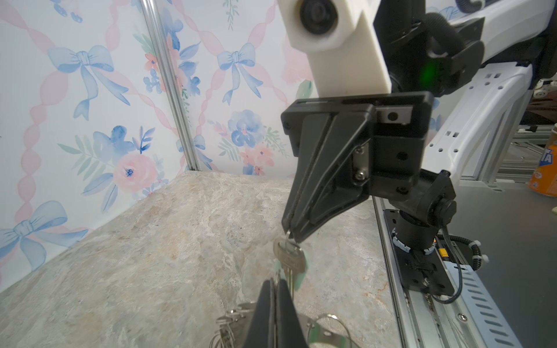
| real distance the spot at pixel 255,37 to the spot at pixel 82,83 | 47.9cm |
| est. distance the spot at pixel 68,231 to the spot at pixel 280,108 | 66.8cm |
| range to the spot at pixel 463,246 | 36.7cm |
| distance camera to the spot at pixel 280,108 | 65.4cm |
